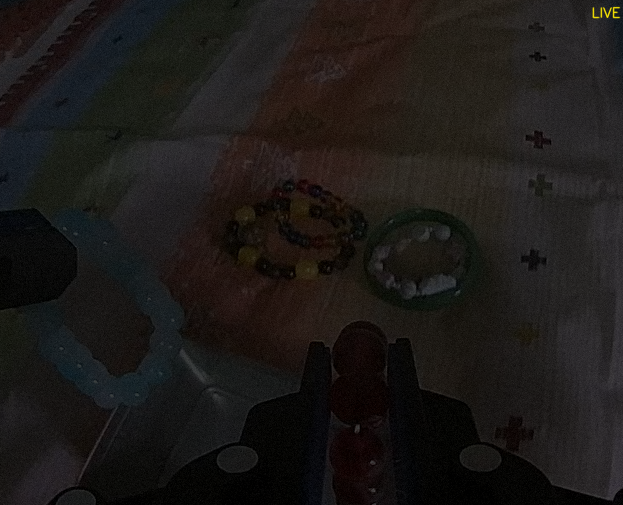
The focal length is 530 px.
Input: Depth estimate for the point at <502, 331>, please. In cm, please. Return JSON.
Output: {"value_cm": 28.2}
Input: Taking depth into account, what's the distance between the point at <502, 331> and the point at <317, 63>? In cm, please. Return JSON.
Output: {"value_cm": 29.8}
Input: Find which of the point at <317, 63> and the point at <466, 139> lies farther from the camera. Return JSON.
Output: {"value": "point at <317, 63>"}
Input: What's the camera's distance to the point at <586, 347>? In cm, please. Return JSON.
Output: {"value_cm": 26.3}
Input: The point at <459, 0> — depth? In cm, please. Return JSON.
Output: {"value_cm": 49.2}
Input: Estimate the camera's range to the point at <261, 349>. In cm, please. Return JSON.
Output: {"value_cm": 30.7}
